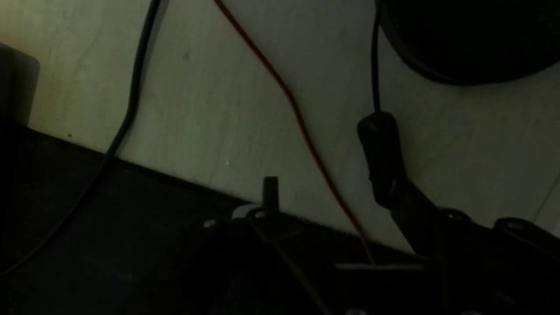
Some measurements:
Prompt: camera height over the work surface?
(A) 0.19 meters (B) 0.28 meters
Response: (A)

